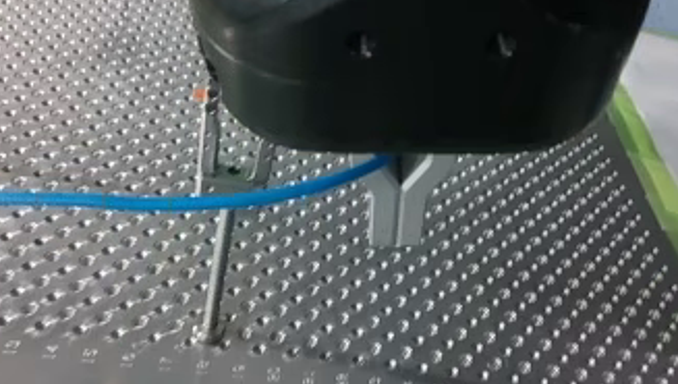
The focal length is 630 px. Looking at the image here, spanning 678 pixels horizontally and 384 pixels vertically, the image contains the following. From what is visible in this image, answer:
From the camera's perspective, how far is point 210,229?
1.416ft

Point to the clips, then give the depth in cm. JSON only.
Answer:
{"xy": [231, 181], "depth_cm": 29.0}

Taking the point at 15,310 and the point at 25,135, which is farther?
the point at 25,135

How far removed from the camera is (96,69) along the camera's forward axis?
0.542 m

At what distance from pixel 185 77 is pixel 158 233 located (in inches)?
7.63

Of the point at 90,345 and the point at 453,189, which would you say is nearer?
the point at 90,345

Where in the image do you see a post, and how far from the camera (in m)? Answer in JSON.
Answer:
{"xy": [216, 270], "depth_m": 0.334}

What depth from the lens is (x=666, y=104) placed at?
75.2cm

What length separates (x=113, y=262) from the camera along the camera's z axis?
39.4 centimetres

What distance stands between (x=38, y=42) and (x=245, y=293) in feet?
1.037

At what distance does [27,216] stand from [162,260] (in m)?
0.090

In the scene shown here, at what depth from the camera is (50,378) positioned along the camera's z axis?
13.00 inches

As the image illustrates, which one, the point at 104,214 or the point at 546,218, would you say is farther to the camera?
the point at 546,218

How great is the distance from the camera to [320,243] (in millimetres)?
446

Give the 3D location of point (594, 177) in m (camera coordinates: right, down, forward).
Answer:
(0.240, -0.014, 0.593)

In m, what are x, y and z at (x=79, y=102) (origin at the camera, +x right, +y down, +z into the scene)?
(-0.205, -0.071, 0.503)

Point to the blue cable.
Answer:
(59, 202)

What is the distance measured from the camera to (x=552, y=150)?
0.616m

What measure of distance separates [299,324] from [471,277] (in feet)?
0.451

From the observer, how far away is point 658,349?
44.2cm
